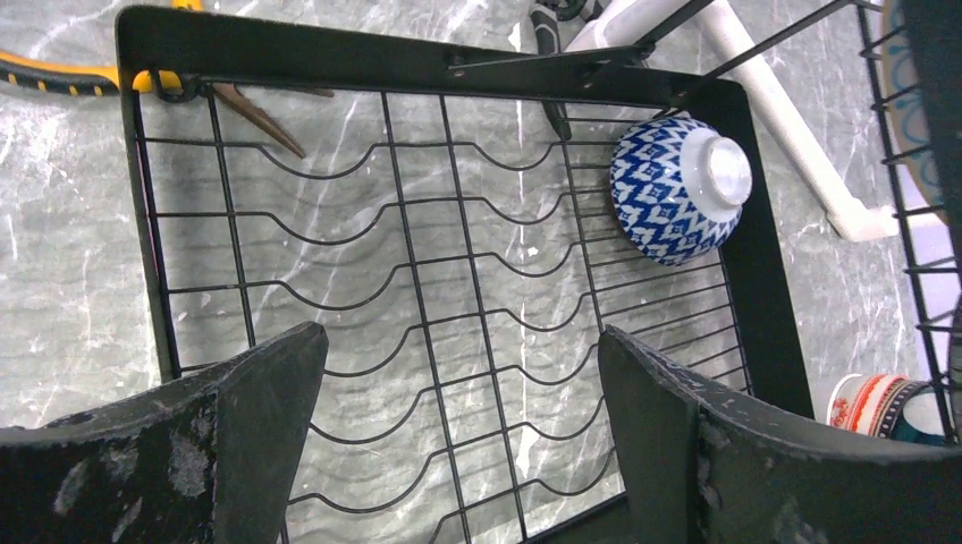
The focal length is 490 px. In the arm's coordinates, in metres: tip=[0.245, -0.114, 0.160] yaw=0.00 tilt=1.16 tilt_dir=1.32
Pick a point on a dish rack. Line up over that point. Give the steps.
Dish rack: at (431, 68)
Where the gripper would land: (339, 352)
Offset right in the image ~ 0.023 m
Offset up in the image ~ 0.151 m
Image right, in the arm's axes = (cos(yaw), sin(yaw)) = (cos(0.00), sin(0.00)) = (1.000, 0.000)
Image up, in the arm's axes = (-sin(yaw), cos(yaw)) = (0.000, 1.000)
Move = offset right * image right + offset up * image up = 0.023 * (1.000, 0.000) + 0.151 * (0.000, 1.000) = (0.023, 0.151) m
Goal = tip + move = (0.245, -0.114) + (0.023, 0.151) = (0.268, 0.037) m
Length of the move = sqrt(0.023**2 + 0.151**2) = 0.153 m
Already lined up (within 0.02 m)? 0.153 >= 0.02, so no
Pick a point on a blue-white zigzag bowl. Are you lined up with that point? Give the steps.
Blue-white zigzag bowl: at (681, 187)
Where the gripper would land: (339, 352)
Offset right in the image ~ 0.202 m
Offset up in the image ~ 0.115 m
Image right, in the arm's axes = (cos(yaw), sin(yaw)) = (cos(0.00), sin(0.00)) = (1.000, 0.000)
Image up, in the arm's axes = (-sin(yaw), cos(yaw)) = (0.000, 1.000)
Move = offset right * image right + offset up * image up = 0.202 * (1.000, 0.000) + 0.115 * (0.000, 1.000) = (0.202, 0.115) m
Goal = tip + move = (0.245, -0.114) + (0.202, 0.115) = (0.447, 0.001) m
Length of the move = sqrt(0.202**2 + 0.115**2) = 0.232 m
Lined up (within 0.02 m)? 0.232 >= 0.02, so no
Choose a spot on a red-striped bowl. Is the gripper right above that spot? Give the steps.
Red-striped bowl: at (879, 406)
Where the gripper would land: (339, 352)
Offset right in the image ~ 0.403 m
Offset up in the image ~ -0.032 m
Image right, in the arm's axes = (cos(yaw), sin(yaw)) = (cos(0.00), sin(0.00)) = (1.000, 0.000)
Image up, in the arm's axes = (-sin(yaw), cos(yaw)) = (0.000, 1.000)
Move = offset right * image right + offset up * image up = 0.403 * (1.000, 0.000) + (-0.032) * (0.000, 1.000) = (0.403, -0.032) m
Goal = tip + move = (0.245, -0.114) + (0.403, -0.032) = (0.648, -0.146) m
Length of the move = sqrt(0.403**2 + (-0.032)**2) = 0.404 m
Lined up (within 0.02 m)? 0.404 >= 0.02, so no
